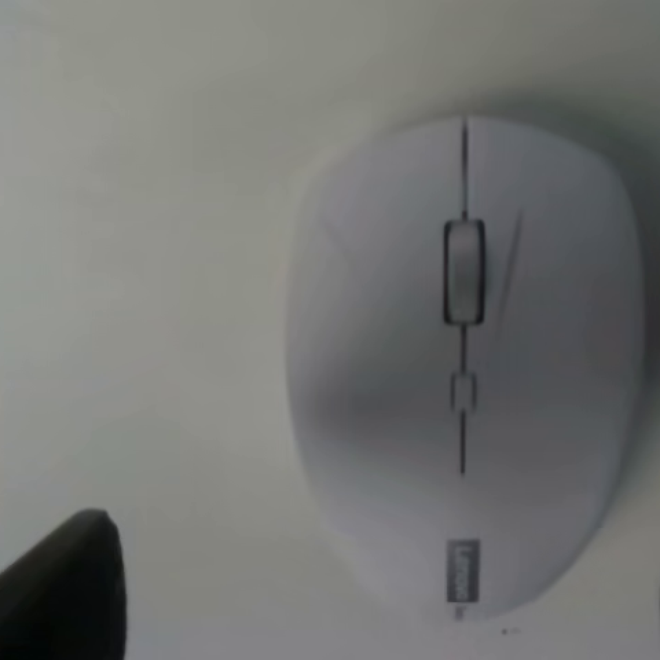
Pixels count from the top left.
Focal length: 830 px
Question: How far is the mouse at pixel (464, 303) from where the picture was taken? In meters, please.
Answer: 0.135

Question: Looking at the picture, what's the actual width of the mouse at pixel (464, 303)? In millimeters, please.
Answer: 60

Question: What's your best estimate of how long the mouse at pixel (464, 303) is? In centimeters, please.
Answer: 9.0

